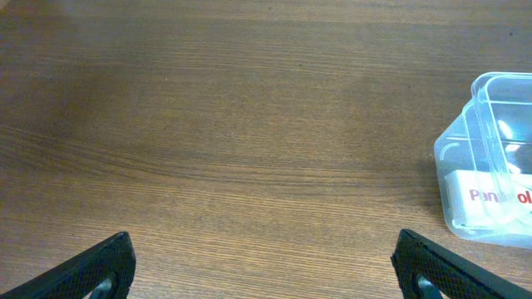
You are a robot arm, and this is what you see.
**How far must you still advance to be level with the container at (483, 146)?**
Approx. 11.9 cm.

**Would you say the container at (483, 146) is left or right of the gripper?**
Right.

